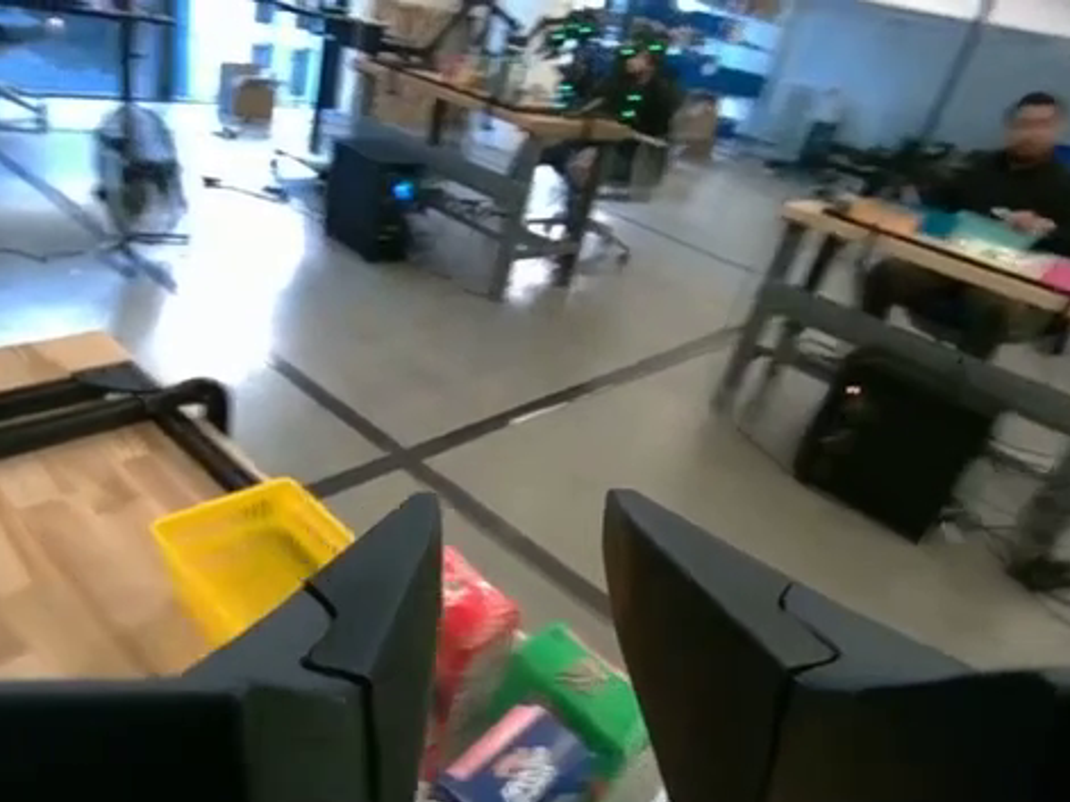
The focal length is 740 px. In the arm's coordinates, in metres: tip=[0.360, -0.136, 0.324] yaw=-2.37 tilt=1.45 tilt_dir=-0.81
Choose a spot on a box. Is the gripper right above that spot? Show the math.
Box: pixel (521, 775)
Going straight down, the gripper lands: below the image
Error right in the image ≈ 0.044 m
Error up in the image ≈ 0.112 m
Image right, in the arm's axes = (cos(yaw), sin(yaw)) = (cos(-2.37), sin(-2.37)) = (-0.717, -0.697)
Image up, in the arm's axes = (-sin(yaw), cos(yaw)) = (0.697, -0.717)
Move = error right × image right + error up × image up = 0.044 × (-0.717, -0.697) + 0.112 × (0.697, -0.717) = (0.047, -0.111) m
New position = tip + move = (0.360, -0.136) + (0.047, -0.111) = (0.407, -0.247) m
Length of the move = √(0.047² + (-0.111)²) = 0.121 m
Lined up (within 0.02 m)? 0.121 ≥ 0.02, so no
